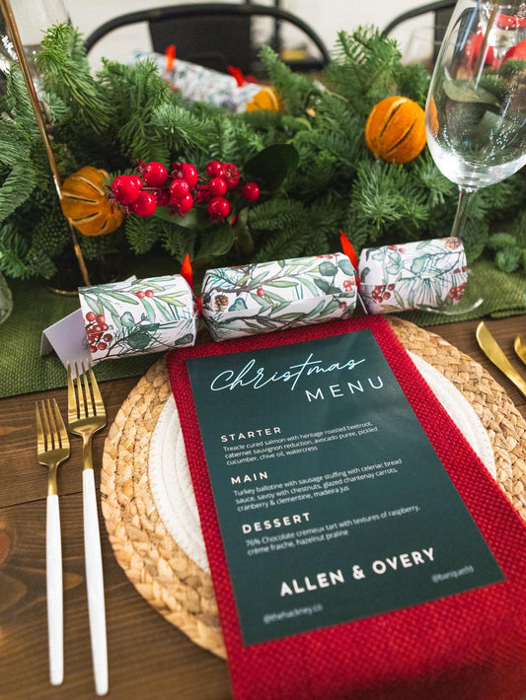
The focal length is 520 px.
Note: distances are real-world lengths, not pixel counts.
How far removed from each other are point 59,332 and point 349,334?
0.31 m

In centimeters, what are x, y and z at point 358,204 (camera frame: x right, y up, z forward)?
(12, 18, 62)

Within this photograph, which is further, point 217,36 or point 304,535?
point 217,36

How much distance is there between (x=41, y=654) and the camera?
35cm

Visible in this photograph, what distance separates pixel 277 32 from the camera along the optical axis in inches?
80.8

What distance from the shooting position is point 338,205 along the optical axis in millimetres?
686

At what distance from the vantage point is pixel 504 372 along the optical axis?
549 millimetres

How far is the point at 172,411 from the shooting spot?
0.49 meters

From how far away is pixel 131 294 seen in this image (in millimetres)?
501

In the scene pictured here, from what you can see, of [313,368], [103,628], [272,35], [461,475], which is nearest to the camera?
[103,628]

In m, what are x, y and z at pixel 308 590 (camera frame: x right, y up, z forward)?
(0.03, -0.17, 0.36)

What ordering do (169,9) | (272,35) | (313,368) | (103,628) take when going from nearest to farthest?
1. (103,628)
2. (313,368)
3. (169,9)
4. (272,35)

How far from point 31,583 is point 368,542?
255 millimetres

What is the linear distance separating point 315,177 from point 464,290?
0.24 m

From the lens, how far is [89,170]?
57 cm

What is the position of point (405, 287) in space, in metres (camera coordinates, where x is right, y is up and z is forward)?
(0.15, 0.07, 0.56)

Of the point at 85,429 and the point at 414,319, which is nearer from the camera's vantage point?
the point at 85,429

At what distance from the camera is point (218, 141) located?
636 mm

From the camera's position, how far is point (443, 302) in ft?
1.94

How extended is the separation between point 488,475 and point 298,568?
181 millimetres

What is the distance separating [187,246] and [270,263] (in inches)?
5.2

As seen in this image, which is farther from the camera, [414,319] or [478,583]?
[414,319]

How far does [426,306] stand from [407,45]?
0.73 meters
